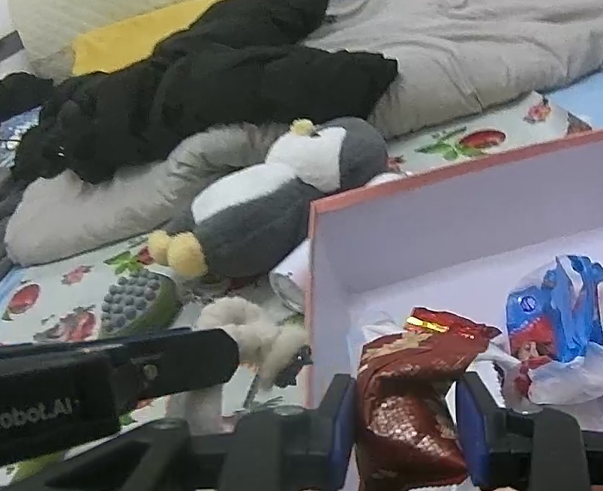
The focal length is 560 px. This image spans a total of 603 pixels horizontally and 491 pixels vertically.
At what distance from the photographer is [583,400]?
14.50 inches

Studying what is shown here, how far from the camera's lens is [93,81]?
996 mm

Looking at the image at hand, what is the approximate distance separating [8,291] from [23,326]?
0.531 feet

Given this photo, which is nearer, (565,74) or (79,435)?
(79,435)

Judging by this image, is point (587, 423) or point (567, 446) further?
point (587, 423)

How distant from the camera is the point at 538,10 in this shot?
0.95 meters

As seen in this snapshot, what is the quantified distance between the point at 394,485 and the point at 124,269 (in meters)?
0.72

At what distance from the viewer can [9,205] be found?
1103 mm

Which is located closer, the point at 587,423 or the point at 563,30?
the point at 587,423

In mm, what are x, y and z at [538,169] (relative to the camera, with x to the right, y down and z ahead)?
(228, -76, 504)

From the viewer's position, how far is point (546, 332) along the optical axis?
1.421 feet

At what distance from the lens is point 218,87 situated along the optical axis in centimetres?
81.4

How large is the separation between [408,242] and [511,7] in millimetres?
716

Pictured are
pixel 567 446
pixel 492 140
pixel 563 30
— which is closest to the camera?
pixel 567 446

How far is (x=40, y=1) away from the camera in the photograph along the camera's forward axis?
6.118 feet

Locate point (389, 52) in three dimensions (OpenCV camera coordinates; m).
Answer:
(0.134, -0.310, 0.851)

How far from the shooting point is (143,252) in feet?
2.68

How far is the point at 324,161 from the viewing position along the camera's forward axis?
0.67m

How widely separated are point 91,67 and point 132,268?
1323mm

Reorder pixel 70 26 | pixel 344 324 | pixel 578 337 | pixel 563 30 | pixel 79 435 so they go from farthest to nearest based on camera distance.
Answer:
pixel 70 26 > pixel 563 30 > pixel 344 324 > pixel 578 337 > pixel 79 435

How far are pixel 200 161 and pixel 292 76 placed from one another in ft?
0.62

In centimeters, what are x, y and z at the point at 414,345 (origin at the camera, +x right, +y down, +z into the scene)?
(3.3, 2.9, 15.9)

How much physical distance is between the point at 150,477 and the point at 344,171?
605mm
